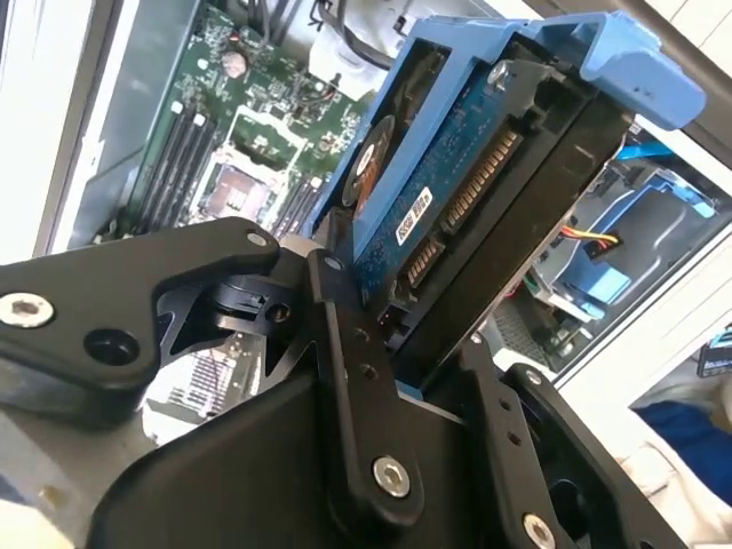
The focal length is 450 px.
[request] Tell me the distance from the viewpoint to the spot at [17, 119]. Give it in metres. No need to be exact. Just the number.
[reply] 0.43
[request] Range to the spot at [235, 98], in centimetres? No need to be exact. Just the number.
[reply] 40
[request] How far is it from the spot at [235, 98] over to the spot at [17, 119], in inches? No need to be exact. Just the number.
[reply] 9
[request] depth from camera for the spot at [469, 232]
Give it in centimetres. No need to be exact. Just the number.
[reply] 9
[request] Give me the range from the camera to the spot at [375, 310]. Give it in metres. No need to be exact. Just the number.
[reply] 0.11
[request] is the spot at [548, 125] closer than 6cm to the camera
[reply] No.
